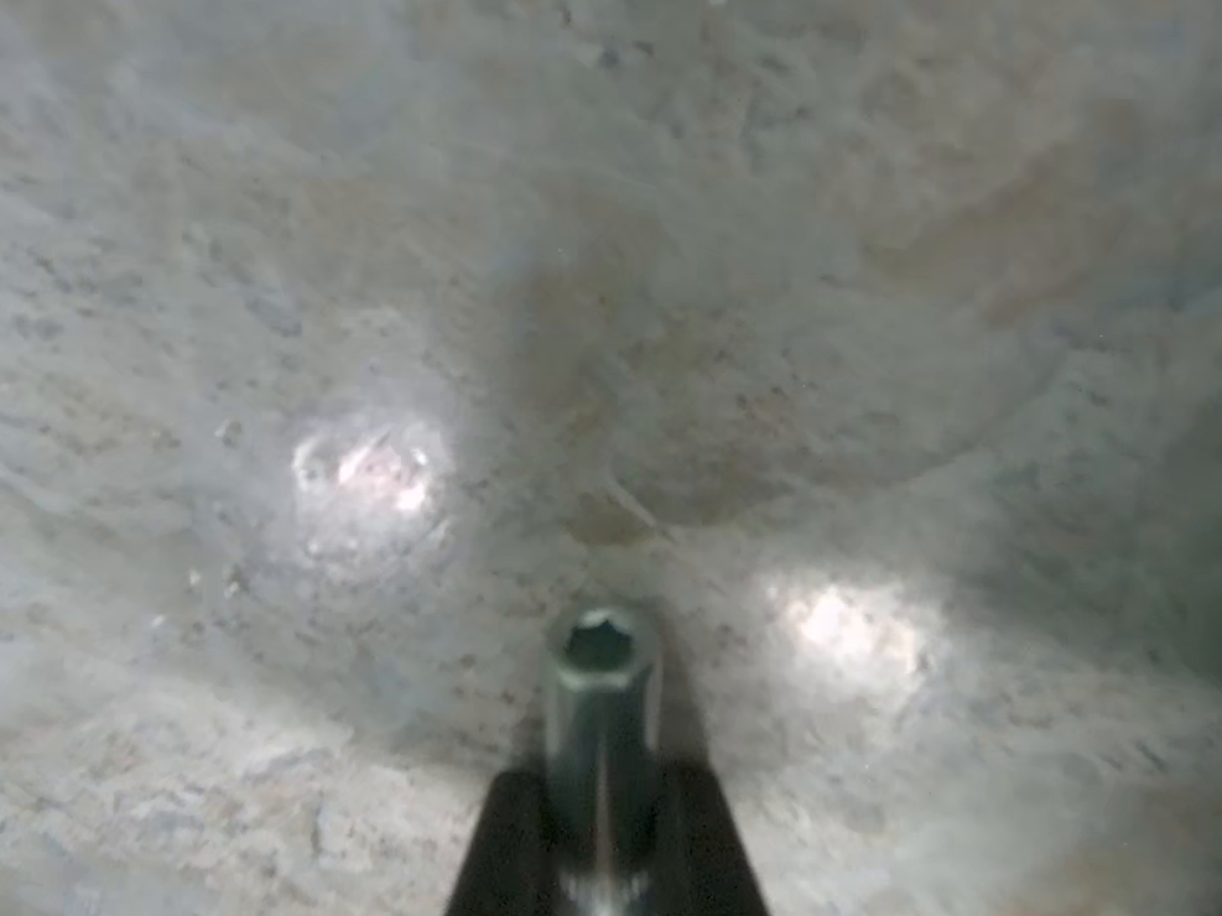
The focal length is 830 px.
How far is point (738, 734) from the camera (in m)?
0.091
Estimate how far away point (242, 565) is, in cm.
8.9
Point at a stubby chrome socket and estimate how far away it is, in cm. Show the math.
Location: (606, 639)
Endpoints: (551, 816), (652, 818)
Size in the image = √((652 − 551)² + (818 − 816)²) = 101 px
Physical size ≈ 1.1 cm
Distance from the camera = focal length × physical size / size in the image = 830 × 1.1 / 101 = 9.0 cm
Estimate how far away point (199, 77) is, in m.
0.072
